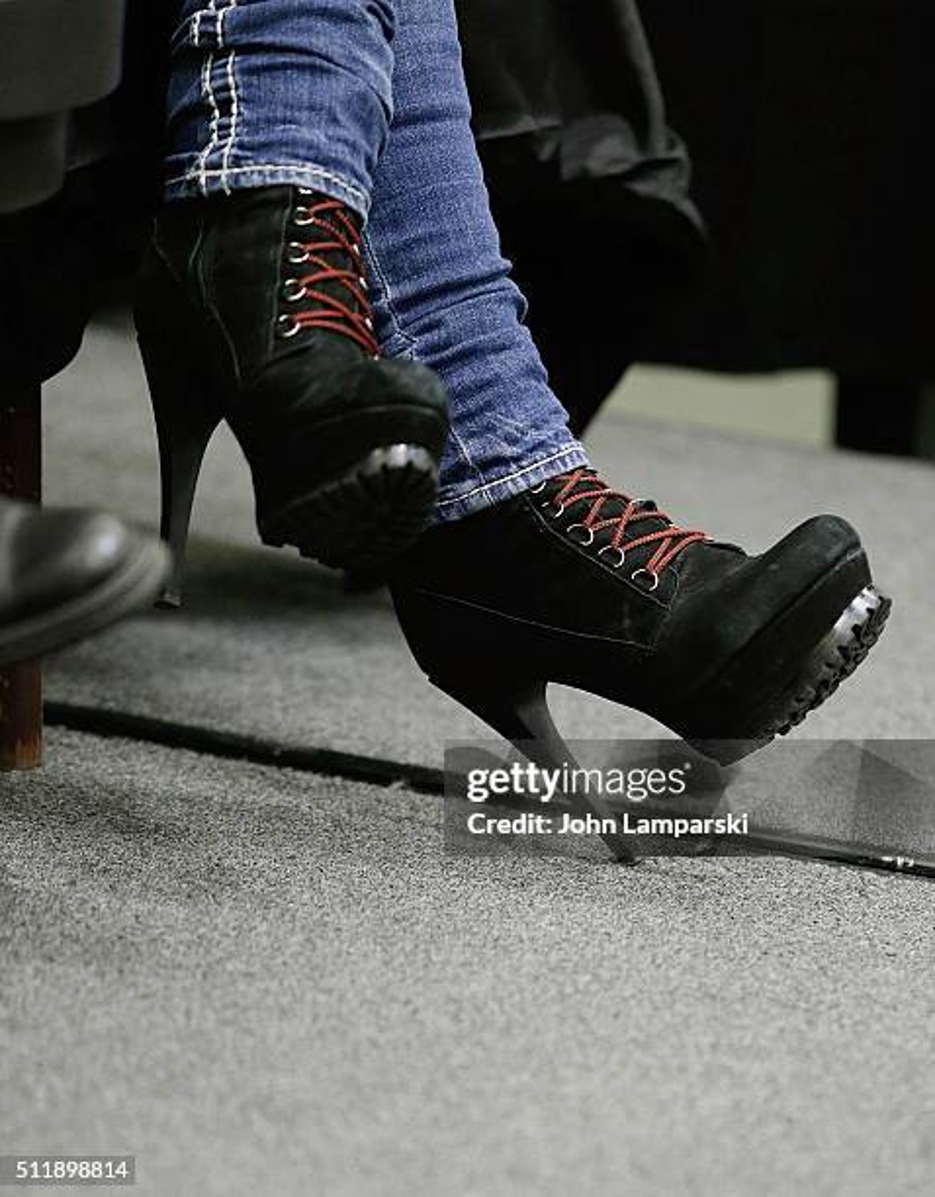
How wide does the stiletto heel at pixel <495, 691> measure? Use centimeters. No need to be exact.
Somewhere near 3 centimeters.
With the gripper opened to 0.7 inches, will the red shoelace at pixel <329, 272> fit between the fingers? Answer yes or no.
no
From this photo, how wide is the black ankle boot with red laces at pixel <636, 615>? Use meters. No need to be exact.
Around 0.09 meters across.
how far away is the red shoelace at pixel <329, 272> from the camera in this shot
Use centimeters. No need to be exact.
The camera is 121 centimeters from the red shoelace at pixel <329, 272>.
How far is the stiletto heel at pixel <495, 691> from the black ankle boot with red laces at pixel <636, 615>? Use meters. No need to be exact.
I'd say 0.09 meters.
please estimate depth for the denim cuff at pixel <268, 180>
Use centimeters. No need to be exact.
I'd say 121 centimeters.
